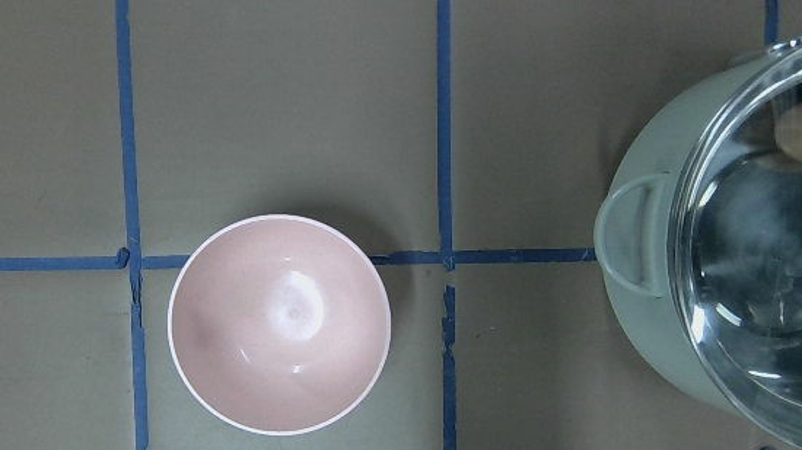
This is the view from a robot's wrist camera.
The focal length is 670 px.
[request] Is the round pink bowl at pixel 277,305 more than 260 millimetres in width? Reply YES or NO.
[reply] NO
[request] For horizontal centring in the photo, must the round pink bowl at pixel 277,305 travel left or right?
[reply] right
